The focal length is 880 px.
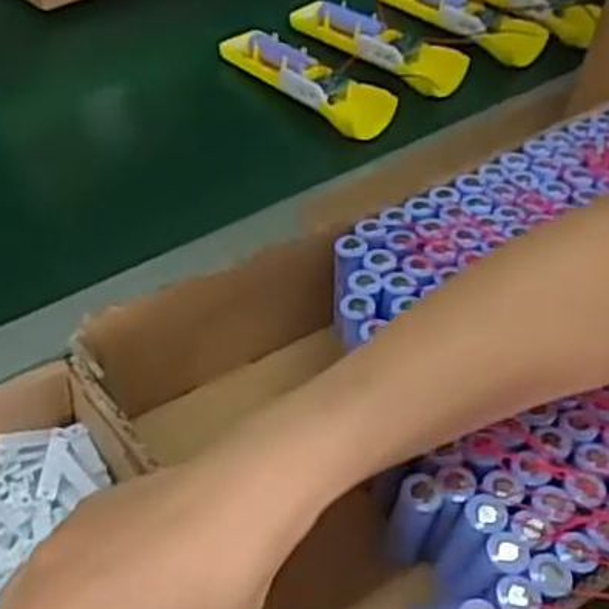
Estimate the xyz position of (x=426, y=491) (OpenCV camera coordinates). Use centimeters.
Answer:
(5.2, 8.1, 38.8)

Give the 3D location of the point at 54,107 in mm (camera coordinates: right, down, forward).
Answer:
(-229, -181, 792)

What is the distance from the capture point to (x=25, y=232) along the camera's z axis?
826mm

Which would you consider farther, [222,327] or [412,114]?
[412,114]

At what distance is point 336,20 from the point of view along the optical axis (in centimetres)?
74.3

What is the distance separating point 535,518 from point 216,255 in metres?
0.29

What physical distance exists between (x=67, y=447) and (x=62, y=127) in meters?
0.46

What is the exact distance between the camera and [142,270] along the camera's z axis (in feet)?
1.85

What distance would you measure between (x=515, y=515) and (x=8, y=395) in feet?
0.77

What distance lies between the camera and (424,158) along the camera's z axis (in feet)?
2.17

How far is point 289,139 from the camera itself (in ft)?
2.35

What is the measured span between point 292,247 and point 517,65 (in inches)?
14.12

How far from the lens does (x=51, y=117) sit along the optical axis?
795mm

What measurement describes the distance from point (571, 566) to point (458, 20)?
0.52 metres

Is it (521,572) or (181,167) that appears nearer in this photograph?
(521,572)

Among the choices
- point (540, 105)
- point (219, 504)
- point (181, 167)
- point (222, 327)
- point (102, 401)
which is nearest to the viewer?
point (219, 504)

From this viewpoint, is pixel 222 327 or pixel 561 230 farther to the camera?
pixel 222 327

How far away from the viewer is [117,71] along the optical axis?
2.638 ft

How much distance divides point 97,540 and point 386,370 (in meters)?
0.12

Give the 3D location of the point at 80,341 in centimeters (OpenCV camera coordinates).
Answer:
(-10.7, 1.8, 41.7)

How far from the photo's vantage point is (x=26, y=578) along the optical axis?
311 mm

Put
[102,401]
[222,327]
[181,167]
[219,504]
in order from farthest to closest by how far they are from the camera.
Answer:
[181,167] > [222,327] > [102,401] > [219,504]

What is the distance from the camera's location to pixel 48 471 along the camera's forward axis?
416mm
